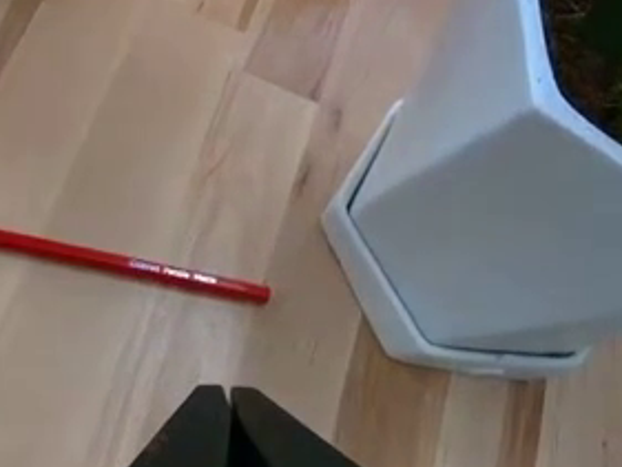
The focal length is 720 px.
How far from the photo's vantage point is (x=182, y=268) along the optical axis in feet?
0.932

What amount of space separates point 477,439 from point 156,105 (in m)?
0.195

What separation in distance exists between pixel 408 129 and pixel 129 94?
0.402 feet

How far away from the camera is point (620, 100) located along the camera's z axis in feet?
0.765

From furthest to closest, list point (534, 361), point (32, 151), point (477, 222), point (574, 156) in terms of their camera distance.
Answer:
point (534, 361) → point (32, 151) → point (477, 222) → point (574, 156)

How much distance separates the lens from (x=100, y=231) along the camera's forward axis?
0.277 metres

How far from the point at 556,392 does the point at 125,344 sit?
18.8 cm

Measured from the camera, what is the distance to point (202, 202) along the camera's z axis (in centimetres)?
30.1

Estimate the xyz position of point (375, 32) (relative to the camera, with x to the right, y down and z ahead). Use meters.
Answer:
(0.029, -0.100, 0.380)

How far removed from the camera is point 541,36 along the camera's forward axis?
0.200 m

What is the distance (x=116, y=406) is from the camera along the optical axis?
0.821ft

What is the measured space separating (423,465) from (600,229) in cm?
12.7

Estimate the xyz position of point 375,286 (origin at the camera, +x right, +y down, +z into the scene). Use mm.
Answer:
(24, 22, 296)

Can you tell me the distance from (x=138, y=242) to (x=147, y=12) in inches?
4.62

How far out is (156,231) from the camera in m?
0.287

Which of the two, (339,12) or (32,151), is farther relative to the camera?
(339,12)

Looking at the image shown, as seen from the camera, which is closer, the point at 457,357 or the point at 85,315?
the point at 85,315

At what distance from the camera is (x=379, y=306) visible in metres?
0.297

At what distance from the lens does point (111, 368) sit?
255 millimetres

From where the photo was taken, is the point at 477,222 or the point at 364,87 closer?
the point at 477,222

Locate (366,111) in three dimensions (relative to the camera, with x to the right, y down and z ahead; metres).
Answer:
(0.024, -0.057, 0.356)

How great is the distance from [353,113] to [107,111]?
116 millimetres

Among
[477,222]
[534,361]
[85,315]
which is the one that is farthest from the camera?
[534,361]
